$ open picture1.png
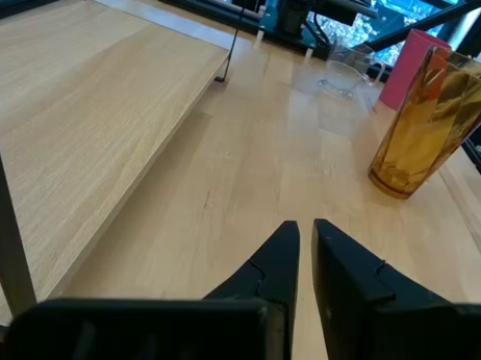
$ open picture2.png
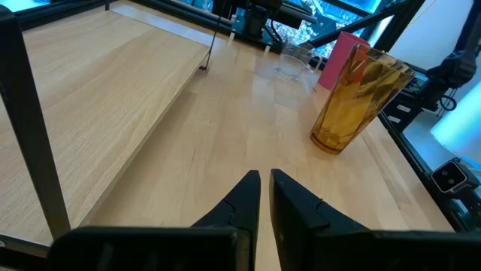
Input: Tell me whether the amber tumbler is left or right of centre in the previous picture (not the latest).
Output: right
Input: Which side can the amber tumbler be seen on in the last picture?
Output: right
